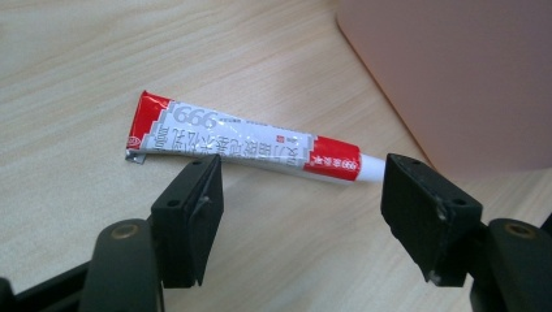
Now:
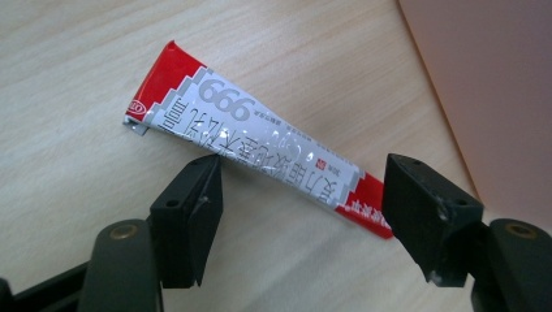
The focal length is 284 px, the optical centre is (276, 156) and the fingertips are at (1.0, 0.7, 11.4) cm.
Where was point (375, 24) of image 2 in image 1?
[324, 41]
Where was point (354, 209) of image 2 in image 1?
[318, 163]
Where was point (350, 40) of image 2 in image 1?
[307, 52]
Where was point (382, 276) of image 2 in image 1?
[357, 233]
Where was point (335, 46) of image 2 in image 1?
[294, 56]
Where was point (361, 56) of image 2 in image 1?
[316, 62]
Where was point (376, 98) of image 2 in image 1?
[332, 90]
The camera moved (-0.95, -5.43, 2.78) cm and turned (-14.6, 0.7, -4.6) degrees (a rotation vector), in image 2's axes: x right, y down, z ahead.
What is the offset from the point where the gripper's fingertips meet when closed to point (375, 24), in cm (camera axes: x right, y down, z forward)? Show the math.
Same point in image 1: (324, 41)
Lens distortion: small
Corrected for the turn = (324, 41) rotated by (14.6, -0.7, 4.6) degrees = (341, -50)
Disparity in y = -50 - 24 = -74 px
Pixels from centre = -50 - 156 = -206 px
Depth = (focal length * move down - pixels from centre * move ahead) / disparity = (284 * (-5.43) - (-206) * 2.78) / (-74) = (-1542.12 - (-572.68)) / (-74) = -969.44 / (-74) = 13.1 cm
Right of the camera = (x - centre x) * depth / focal length = (375 - 276) * 13.1 / 284 = 4.6 cm
Down from the camera = (y - centre y) * depth / focal length = (24 - 156) * 13.1 / 284 = -6.1 cm
From the fingertips = (right, down, depth) - fingertips = (4.6, -6.1, 13.1) - (1.0, 0.7, 11.4) = (3.6, -6.8, 1.7) cm
Would closing now pinch that exact spot? no
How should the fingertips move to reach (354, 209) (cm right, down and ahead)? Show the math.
Same point in image 1: (318, 163)
Lens distortion: small
Corrected for the turn = (318, 163) rotated by (14.6, -0.7, 4.6) degrees = (318, 93)
Disparity in y = 93 - 209 = -116 px
Pixels from centre = 93 - 156 = -63 px
Depth = (focal length * move down - pixels from centre * move ahead) / disparity = (284 * (-5.43) - (-63) * 2.78) / (-116) = (-1542.12 - (-175.14)) / (-116) = -1366.98 / (-116) = 11.8 cm
Right of the camera = (x - centre x) * depth / focal length = (354 - 276) * 11.8 / 284 = 3.2 cm
Down from the camera = (y - centre y) * depth / focal length = (209 - 156) * 11.8 / 284 = 2.2 cm
From the fingertips = (right, down, depth) - fingertips = (3.2, 2.2, 11.8) - (1.0, 0.7, 11.4) = (2.2, 1.5, 0.4) cm
Would closing now pinch that exact spot? maybe
